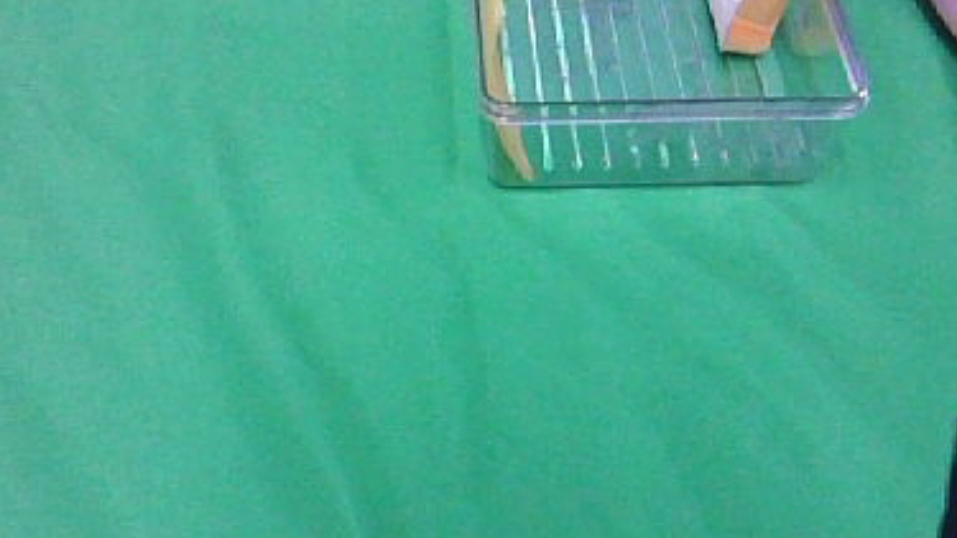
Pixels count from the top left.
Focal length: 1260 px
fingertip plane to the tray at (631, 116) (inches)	11.9
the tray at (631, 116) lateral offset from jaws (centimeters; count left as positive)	-6.9
